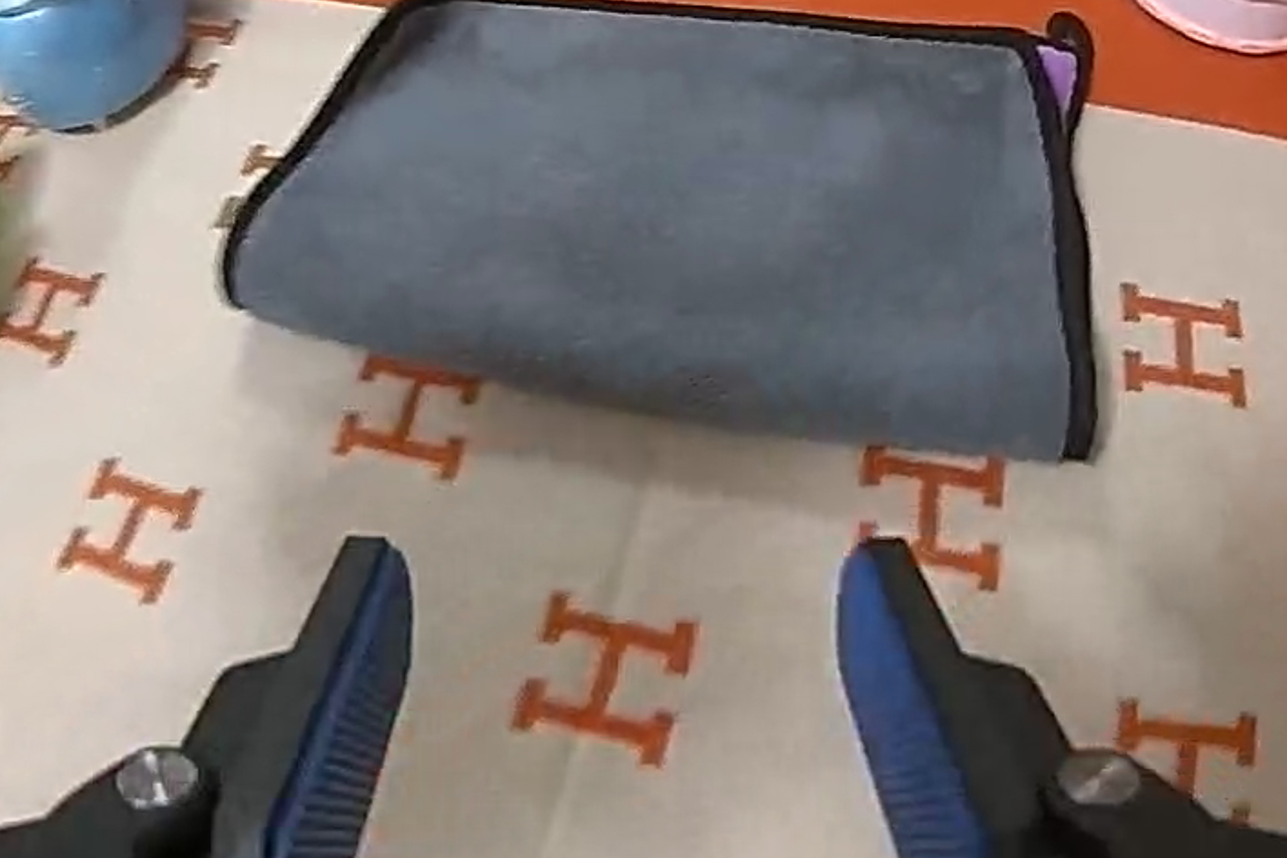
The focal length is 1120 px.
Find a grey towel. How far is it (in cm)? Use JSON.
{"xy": [764, 226], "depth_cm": 39.2}
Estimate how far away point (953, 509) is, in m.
0.333
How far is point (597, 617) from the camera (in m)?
0.327
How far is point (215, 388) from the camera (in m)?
0.390
